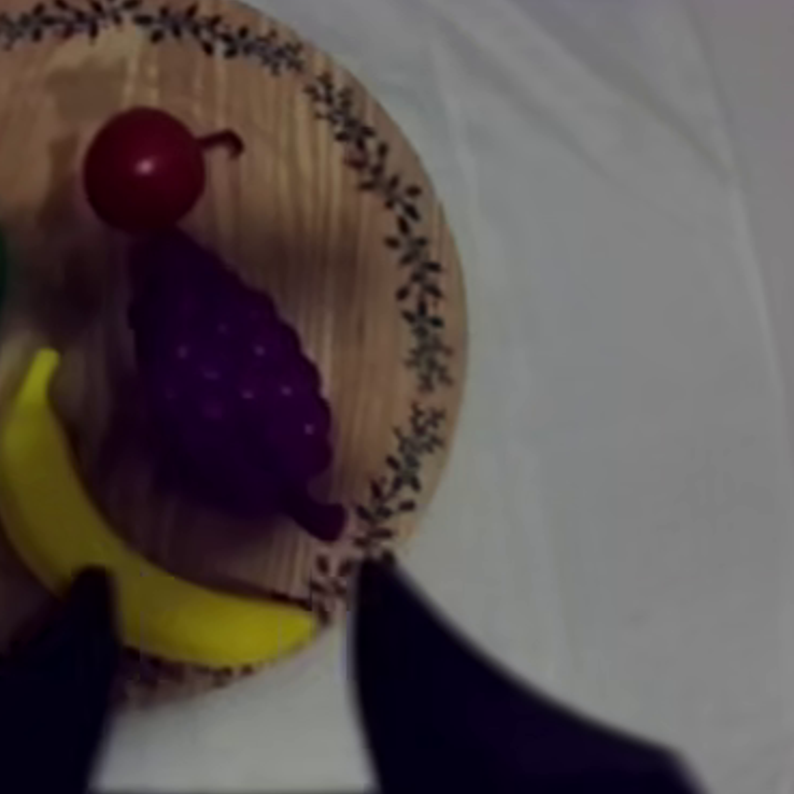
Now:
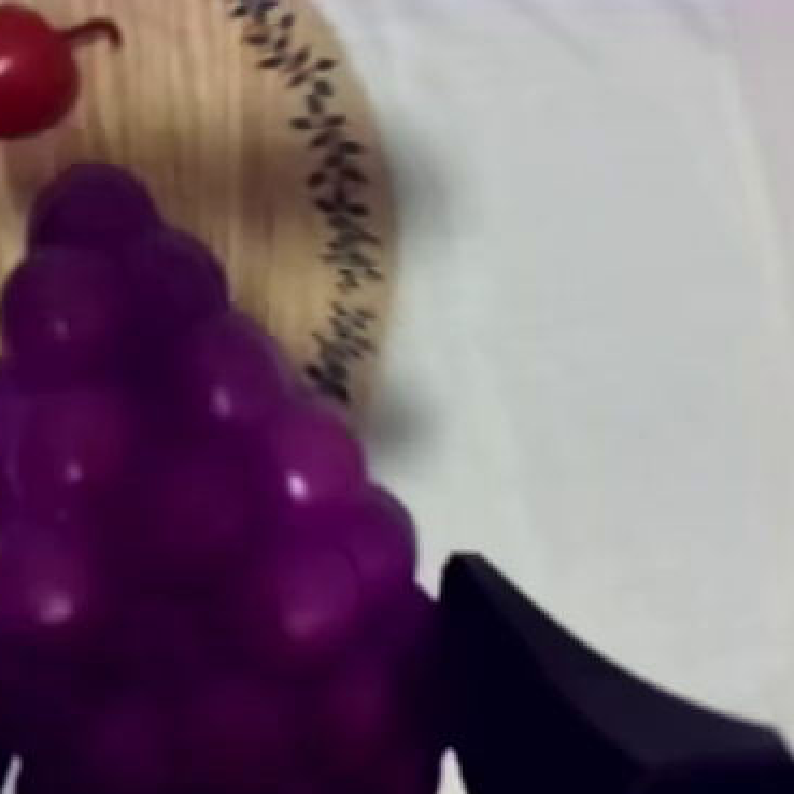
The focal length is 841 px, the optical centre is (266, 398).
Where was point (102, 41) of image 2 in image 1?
[222, 150]
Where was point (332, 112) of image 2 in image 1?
[418, 234]
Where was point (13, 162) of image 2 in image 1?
[134, 250]
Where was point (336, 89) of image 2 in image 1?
[422, 214]
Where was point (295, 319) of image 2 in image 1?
[379, 415]
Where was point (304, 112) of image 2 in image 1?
[395, 232]
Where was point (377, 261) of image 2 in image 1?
[449, 368]
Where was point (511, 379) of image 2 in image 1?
[552, 478]
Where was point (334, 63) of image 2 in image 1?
[421, 190]
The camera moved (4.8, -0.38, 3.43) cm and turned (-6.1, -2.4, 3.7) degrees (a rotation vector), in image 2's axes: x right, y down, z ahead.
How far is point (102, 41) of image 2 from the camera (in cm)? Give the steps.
Same point in image 1: (222, 150)
Lens distortion: too large to triangulate
Estimated depth ≈ 28.6 cm
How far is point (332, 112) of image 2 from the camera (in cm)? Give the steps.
Same point in image 1: (418, 234)
Lens distortion: too large to triangulate
Estimated depth ≈ 29.8 cm
